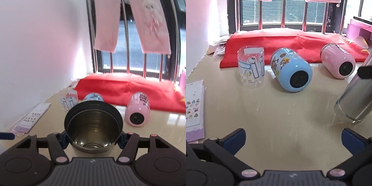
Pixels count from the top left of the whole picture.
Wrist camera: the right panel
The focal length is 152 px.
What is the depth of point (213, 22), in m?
0.669
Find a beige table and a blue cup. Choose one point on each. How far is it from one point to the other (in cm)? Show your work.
Beige table: pixel (274, 114), depth ≈ 30.2 cm
Blue cup: pixel (291, 69), depth ≈ 32.4 cm
Difference in the image plane ≈ 10.1 cm
Depth difference = 32.4 − 30.2 = 2.2 cm
Total distance = √(difference in the image plane² + depth difference²) = √(10.1² + 2.2²) = 10.3 cm
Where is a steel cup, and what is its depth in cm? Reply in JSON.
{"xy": [365, 86], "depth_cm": 20.7}
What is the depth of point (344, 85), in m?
0.407
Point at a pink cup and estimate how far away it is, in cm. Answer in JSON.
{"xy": [339, 63], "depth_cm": 39.6}
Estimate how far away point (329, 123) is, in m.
0.289
